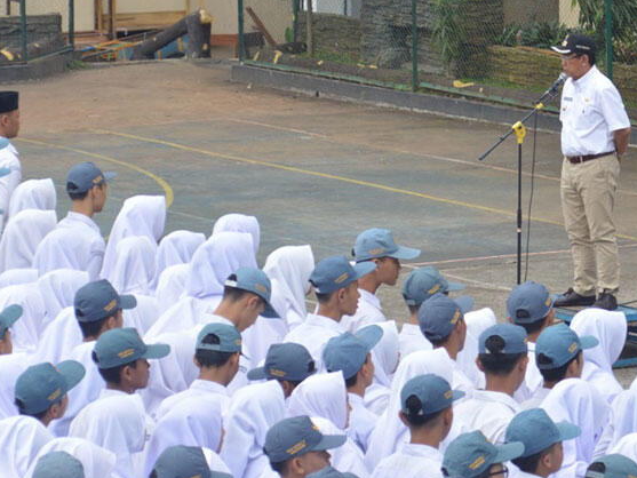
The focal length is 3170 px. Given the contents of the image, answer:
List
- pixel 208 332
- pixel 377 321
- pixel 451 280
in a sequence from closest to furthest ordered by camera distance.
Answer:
pixel 208 332, pixel 377 321, pixel 451 280

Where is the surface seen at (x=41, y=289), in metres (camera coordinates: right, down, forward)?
(-1.57, 0.29, 18.06)

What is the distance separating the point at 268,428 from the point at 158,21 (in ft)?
137

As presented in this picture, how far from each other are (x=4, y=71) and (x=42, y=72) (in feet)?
3.64

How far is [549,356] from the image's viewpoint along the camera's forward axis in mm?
14790

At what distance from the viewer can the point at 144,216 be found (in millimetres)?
20889

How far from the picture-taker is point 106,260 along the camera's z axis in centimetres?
2036

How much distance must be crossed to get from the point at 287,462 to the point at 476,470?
0.84m

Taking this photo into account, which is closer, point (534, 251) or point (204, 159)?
point (534, 251)

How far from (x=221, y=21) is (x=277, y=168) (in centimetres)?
2106

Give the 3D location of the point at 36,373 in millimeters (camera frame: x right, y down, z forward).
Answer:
(-1209, 575, 13615)

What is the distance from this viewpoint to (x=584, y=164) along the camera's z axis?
23.2 m

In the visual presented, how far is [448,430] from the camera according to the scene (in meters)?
13.2

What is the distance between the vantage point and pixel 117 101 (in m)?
44.2

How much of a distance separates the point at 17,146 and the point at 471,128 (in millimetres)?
6019

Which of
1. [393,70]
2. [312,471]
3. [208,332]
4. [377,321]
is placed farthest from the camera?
[393,70]

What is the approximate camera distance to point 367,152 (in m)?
37.0

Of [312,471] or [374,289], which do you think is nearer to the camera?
[312,471]

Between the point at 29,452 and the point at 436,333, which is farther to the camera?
the point at 436,333

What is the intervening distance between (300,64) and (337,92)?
85.0 inches

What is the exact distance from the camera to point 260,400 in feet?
46.1

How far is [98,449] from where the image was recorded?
12543mm

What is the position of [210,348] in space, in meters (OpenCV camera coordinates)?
(-0.49, 0.50, 14.52)
